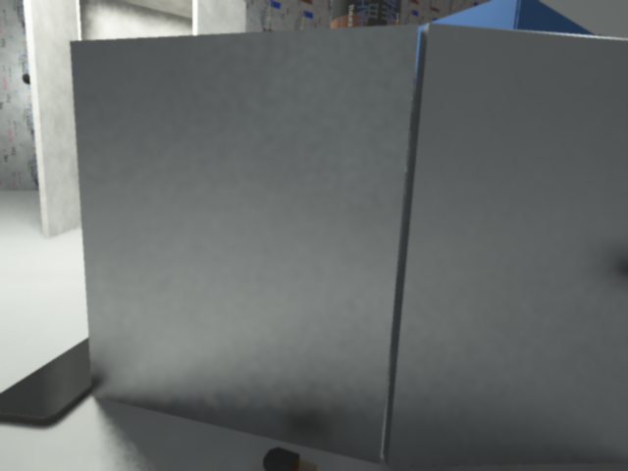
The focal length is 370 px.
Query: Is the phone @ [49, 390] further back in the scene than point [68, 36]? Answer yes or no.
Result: no
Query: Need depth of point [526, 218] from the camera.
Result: 25.9 centimetres
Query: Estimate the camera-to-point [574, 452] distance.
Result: 29.8 centimetres
